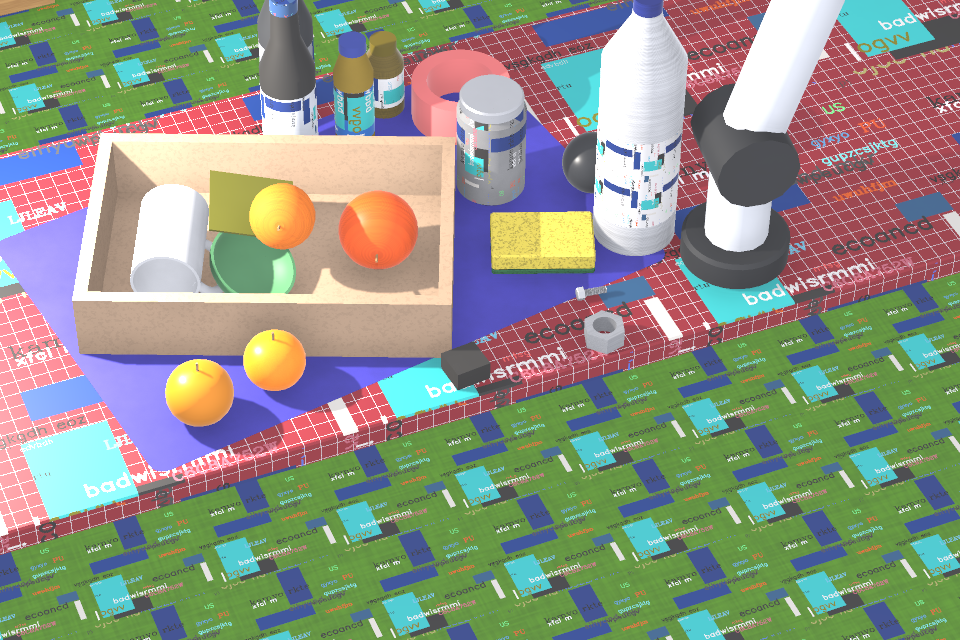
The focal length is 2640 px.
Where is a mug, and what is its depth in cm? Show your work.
Position in the image: (171, 242)
Opposite edges: (176, 184), (176, 292)
Apparent size = 292 - 184 = 108 px
Real size ≈ 11.2 cm
Distance from the camera = focal length × real size / apparent size = 2640 × 11.2 / 108 = 273.8 cm
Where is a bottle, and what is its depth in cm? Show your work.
Position in the image: (386, 74)
Opposite edges: (381, 31), (393, 116)
Apparent size = √((393 - 381)² + (116 - 31)²) = 86 px
Real size ≈ 10.1 cm
Distance from the camera = focal length × real size / apparent size = 2640 × 10.1 / 86 = 310.0 cm
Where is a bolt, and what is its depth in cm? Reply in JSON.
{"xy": [589, 292], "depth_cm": 275.1}
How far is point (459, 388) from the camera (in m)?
2.658
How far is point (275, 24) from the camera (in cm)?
275.6
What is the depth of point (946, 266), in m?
2.814
